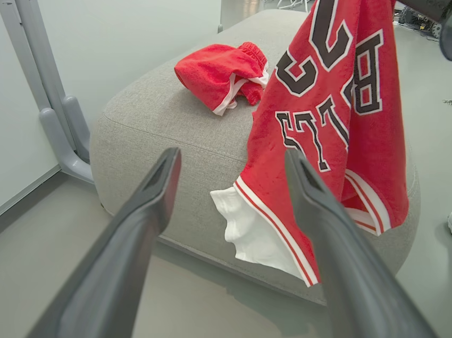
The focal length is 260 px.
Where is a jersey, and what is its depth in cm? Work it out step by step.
Location: (337, 119)
Opposite edges: (267, 83), (406, 154)
Size in pixels = √((406 − 267)² + (154 − 83)²) = 156 px
Real size ≈ 14.2 cm
Depth = focal length × real size ÷ size in pixels = 260 × 14.2 ÷ 156 = 23.7 cm
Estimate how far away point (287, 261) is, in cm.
32.3
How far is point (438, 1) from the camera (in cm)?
17.1
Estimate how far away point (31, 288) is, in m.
0.501
